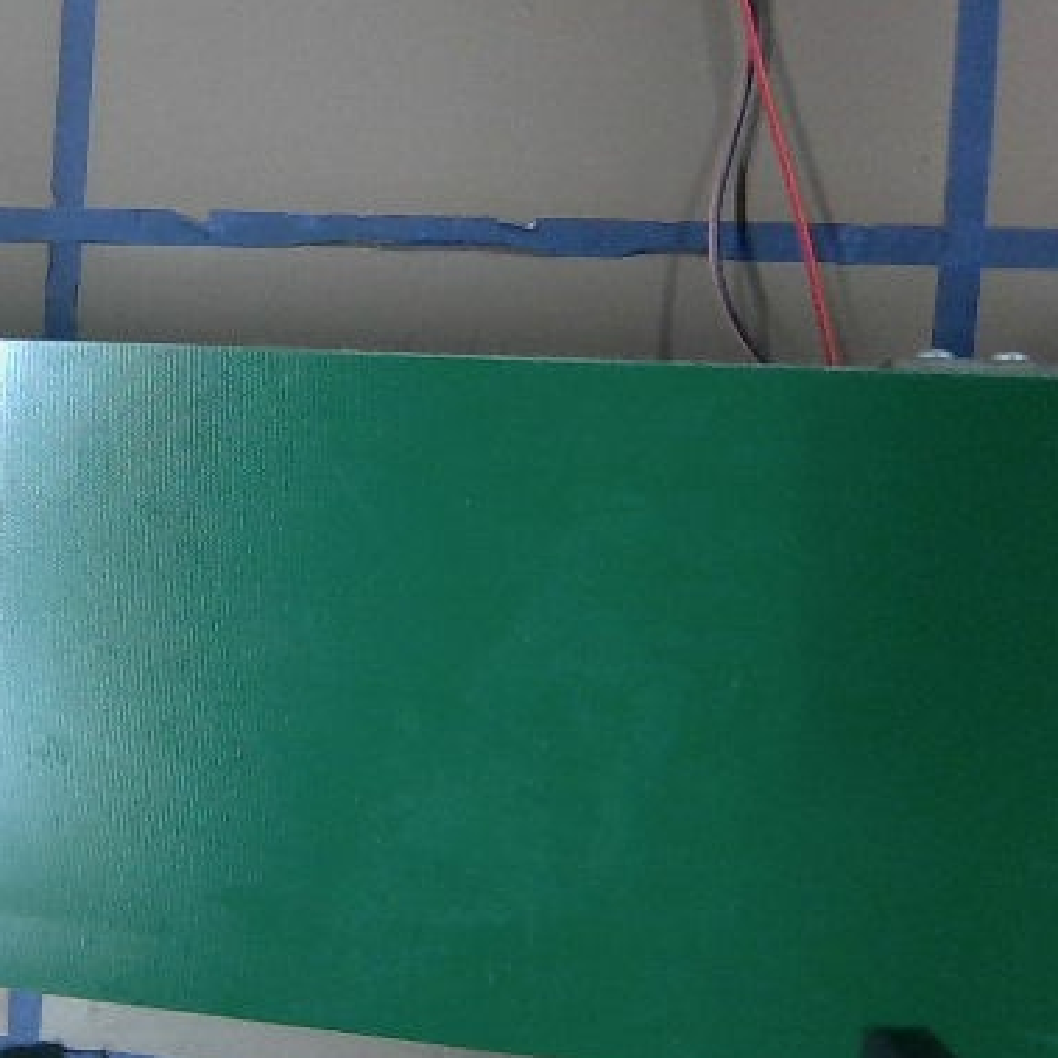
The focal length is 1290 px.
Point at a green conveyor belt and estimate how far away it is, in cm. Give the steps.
Location: (643, 716)
Edge pixels: (344, 1027), (368, 354)
Span in the image = sqrt((368 - 344)**2 + (1027 - 354)**2) = 673 px
Actual span ~ 14.7 cm
Depth = focal length * actual span / span in the image = 1290 * 14.7 / 673 = 28.2 cm
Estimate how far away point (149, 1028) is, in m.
0.370
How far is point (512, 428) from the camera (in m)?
0.274
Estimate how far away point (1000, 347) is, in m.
0.321
